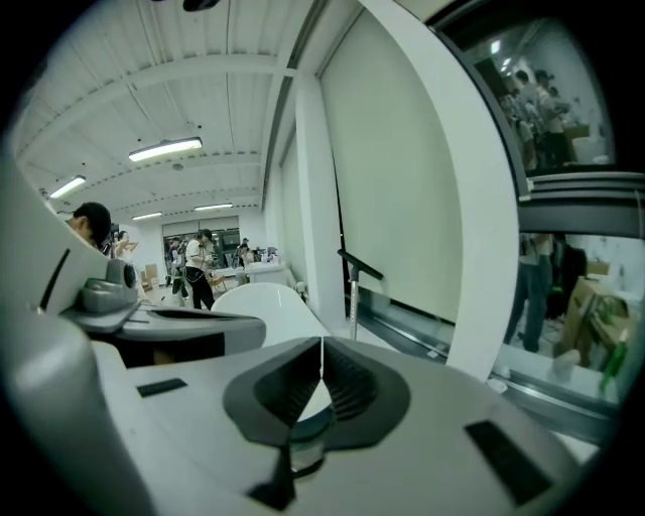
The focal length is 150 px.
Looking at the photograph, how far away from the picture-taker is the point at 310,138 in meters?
0.96

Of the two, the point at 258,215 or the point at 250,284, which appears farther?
the point at 258,215

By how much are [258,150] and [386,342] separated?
3572 millimetres

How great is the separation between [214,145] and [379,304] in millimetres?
3551

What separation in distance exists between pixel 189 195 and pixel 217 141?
112.79 inches

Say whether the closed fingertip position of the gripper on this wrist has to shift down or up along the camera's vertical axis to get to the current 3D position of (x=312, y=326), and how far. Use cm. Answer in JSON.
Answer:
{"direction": "down", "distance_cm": 39.6}

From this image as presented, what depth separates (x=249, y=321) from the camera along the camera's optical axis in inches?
4.23

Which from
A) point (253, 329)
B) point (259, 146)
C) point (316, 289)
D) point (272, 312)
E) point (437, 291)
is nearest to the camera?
point (253, 329)

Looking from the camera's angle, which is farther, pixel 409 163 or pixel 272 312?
pixel 272 312

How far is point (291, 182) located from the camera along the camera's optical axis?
204.7 cm

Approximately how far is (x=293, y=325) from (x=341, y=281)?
509 millimetres

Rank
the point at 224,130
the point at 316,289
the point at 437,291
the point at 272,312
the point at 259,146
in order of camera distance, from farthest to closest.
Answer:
the point at 259,146 → the point at 224,130 → the point at 272,312 → the point at 316,289 → the point at 437,291

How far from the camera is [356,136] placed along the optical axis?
747mm

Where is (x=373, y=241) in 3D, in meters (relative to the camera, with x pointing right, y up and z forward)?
(0.271, 0.095, 0.786)

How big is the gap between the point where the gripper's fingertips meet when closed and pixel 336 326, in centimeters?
109.9

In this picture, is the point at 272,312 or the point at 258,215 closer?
the point at 272,312

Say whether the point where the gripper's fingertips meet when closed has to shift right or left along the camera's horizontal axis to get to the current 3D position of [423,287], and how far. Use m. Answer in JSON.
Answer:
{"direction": "right", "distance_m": 0.404}

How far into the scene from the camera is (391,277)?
0.69 metres

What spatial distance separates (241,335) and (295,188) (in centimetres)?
207.3

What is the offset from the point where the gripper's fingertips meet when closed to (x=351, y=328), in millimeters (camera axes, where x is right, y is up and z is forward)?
(140, -272, 565)

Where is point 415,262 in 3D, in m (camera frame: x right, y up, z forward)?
(0.373, -0.014, 0.554)

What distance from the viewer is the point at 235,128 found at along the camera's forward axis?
5.784 ft

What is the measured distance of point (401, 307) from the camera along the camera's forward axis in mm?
1122

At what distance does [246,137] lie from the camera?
2.06 meters

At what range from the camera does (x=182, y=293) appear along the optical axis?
297.1 centimetres

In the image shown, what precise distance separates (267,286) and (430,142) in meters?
1.62

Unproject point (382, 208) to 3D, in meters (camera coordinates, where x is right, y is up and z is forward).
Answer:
(0.288, 0.247, 0.686)
